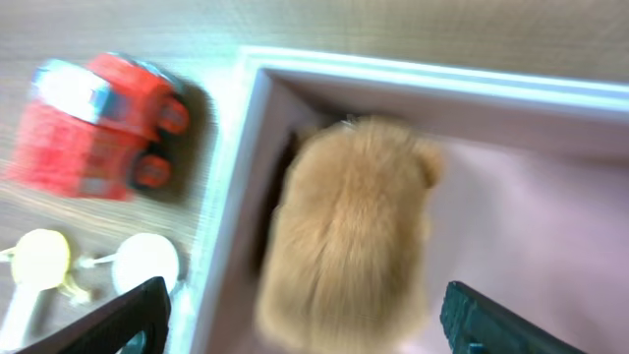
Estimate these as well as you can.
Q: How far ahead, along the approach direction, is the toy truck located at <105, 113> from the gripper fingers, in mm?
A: 120mm
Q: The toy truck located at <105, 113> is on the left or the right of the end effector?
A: left
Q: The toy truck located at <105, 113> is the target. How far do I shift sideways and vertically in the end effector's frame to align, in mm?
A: left 127mm; up 25mm
